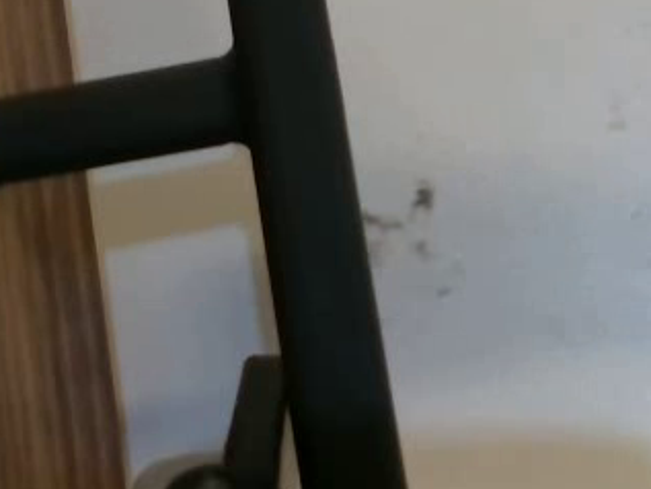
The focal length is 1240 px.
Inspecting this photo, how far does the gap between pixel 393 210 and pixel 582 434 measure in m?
0.056

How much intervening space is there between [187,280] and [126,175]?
2.6cm

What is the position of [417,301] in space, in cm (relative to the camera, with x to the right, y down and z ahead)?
(1.8, 1.1, 24.6)

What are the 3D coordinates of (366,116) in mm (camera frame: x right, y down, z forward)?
(8, -26, 252)

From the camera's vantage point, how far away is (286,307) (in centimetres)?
16.8

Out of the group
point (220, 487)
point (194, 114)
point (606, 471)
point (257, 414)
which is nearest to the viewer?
point (220, 487)

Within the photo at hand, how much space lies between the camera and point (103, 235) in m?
0.258

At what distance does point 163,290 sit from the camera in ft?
0.834

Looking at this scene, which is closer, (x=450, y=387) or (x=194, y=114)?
(x=194, y=114)

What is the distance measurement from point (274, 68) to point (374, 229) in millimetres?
81

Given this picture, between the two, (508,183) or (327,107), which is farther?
(508,183)

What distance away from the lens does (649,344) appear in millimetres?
238

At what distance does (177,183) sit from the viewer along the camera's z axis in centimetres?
25.6

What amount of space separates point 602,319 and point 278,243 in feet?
0.307

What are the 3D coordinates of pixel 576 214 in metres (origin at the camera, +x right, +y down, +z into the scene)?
(0.049, -0.006, 0.243)

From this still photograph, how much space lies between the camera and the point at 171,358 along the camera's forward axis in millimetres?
253

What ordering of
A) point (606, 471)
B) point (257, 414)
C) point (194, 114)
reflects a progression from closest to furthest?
point (257, 414) → point (194, 114) → point (606, 471)

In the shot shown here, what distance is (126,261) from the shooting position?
10.09 inches

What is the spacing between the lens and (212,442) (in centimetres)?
24.9

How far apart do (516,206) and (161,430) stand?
8.4 centimetres

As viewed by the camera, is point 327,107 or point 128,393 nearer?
point 327,107

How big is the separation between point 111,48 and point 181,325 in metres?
0.061

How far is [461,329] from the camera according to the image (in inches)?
9.60
